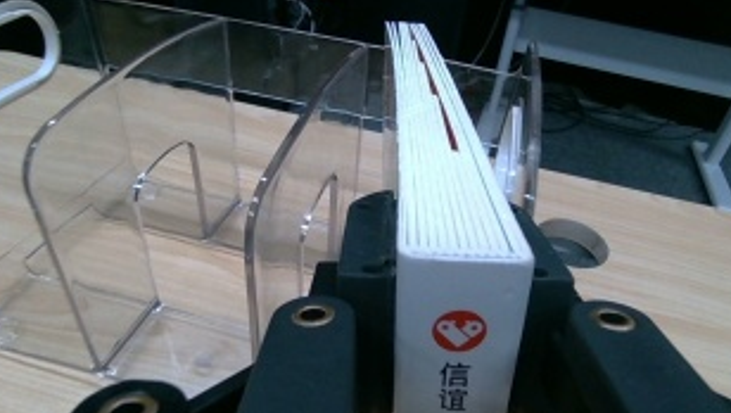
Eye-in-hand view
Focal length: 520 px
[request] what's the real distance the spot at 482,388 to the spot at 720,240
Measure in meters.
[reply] The distance is about 0.363m.
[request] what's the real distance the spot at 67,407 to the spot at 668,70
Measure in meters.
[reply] The distance is about 1.769m.
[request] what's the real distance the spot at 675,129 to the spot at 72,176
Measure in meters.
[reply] The distance is about 2.103m.
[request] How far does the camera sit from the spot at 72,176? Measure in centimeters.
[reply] Approximately 19.5cm.
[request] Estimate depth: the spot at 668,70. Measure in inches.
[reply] Approximately 61.0in.
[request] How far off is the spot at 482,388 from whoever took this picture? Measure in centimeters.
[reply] The camera is 7.9cm from the spot at 482,388.
